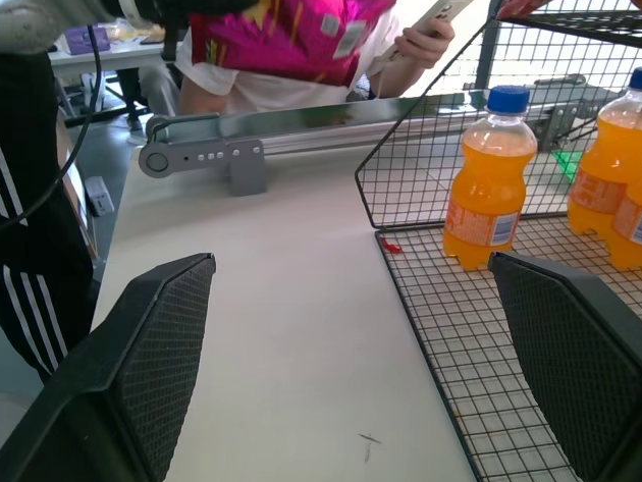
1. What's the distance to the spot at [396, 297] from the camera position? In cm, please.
35.3 cm
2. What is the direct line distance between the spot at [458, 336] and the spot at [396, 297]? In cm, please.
6.2 cm
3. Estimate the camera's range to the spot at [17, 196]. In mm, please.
548 mm
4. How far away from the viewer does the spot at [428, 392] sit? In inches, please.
10.8 in
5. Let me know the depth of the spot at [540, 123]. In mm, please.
585 mm
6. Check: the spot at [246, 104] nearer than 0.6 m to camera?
nope
